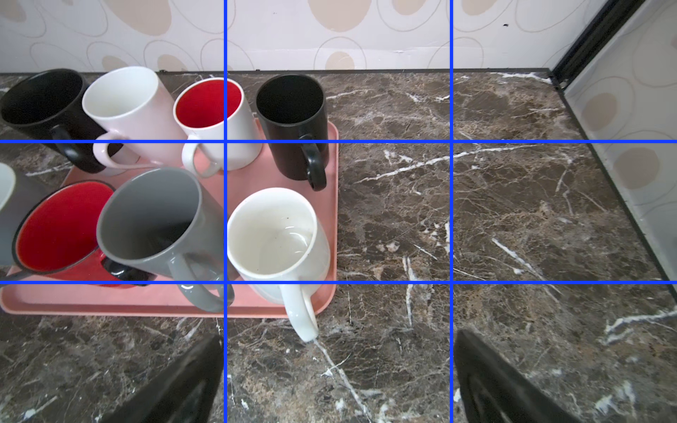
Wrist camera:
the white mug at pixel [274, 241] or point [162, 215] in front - Point [162, 215]
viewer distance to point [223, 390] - 0.232 m
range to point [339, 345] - 0.247 m
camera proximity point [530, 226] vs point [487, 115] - Point [530, 226]
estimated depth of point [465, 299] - 0.264 m
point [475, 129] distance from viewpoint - 0.370 m
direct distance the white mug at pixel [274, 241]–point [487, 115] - 0.377 m
